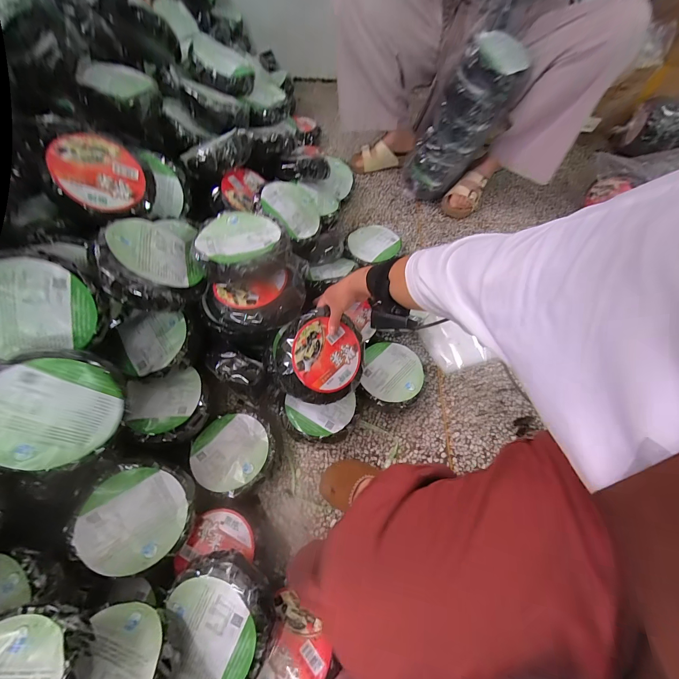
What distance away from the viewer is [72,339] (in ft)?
1.562

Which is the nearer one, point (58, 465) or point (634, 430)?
point (634, 430)

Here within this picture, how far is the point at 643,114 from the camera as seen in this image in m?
1.055

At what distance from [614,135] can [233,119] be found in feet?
4.568

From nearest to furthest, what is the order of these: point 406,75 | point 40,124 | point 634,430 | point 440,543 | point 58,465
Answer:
point 634,430, point 440,543, point 58,465, point 40,124, point 406,75

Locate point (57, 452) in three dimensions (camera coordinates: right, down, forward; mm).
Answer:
(-398, 159, 434)

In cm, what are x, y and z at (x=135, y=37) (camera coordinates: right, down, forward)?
(-55.3, -82.0, 83.5)

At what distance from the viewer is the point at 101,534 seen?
48.5cm

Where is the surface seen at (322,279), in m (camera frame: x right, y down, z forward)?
(-0.044, -0.156, 0.804)

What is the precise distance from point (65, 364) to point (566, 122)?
1.161 meters

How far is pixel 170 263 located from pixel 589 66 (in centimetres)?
98.2

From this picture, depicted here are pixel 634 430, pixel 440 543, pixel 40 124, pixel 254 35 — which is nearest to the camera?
pixel 634 430

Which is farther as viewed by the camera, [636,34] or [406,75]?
[406,75]

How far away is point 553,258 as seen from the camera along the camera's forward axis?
8.86 inches

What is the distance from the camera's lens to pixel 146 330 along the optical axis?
1.979 ft

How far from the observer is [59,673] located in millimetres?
330

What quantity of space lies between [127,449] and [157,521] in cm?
14.9

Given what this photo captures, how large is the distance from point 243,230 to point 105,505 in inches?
20.78

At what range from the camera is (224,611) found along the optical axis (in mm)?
444

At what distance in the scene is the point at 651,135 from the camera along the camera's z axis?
1.084 m

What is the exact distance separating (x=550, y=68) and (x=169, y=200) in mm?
939

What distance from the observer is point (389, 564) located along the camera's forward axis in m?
0.216

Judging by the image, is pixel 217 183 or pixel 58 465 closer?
pixel 58 465
